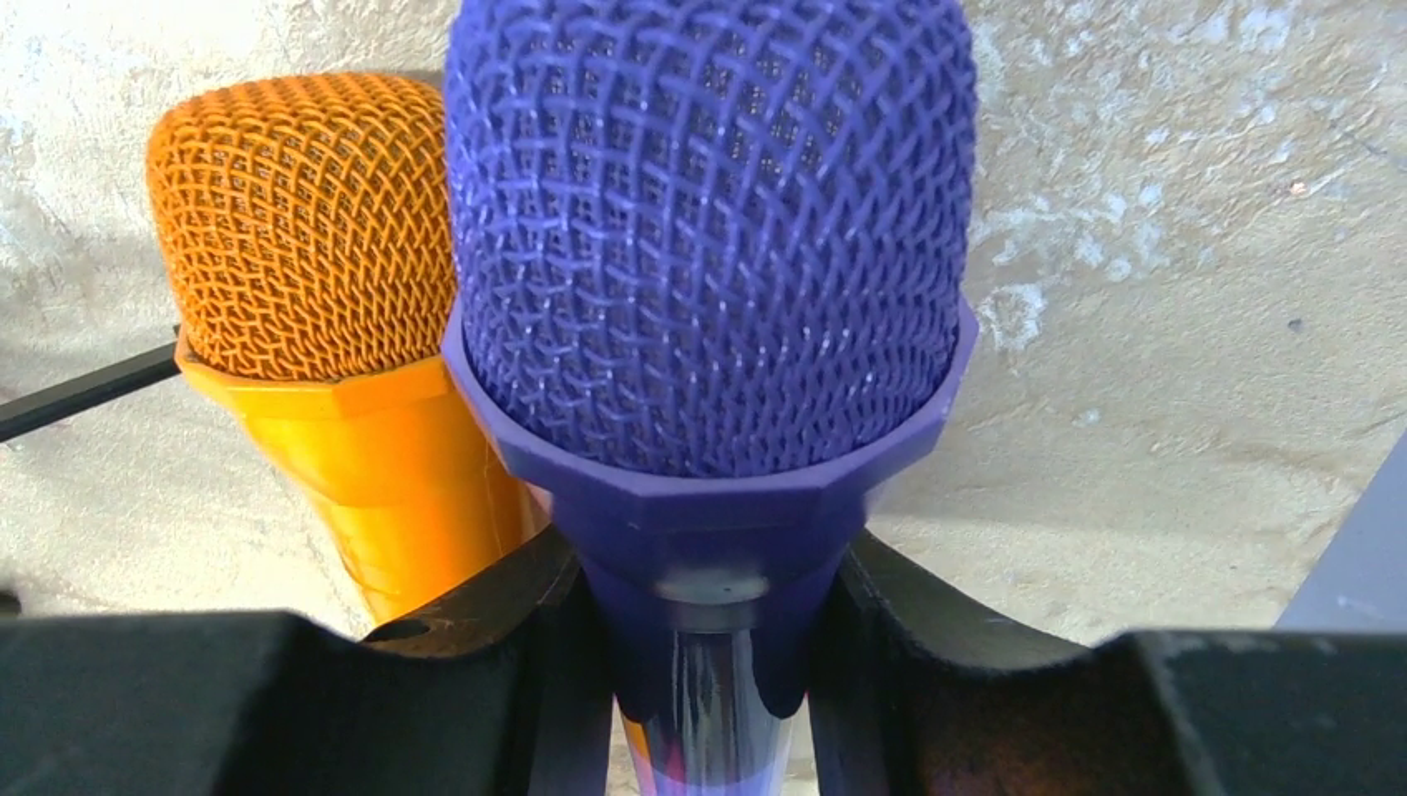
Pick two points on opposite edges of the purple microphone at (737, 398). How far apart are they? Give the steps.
Actual span ≈ 4.9 cm
Endpoints: (467, 398), (953, 398)
Span in pixels = 953 − 467 = 486 px
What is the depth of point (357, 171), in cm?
8.7
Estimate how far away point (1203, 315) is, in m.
0.124
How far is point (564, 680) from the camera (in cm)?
8.3
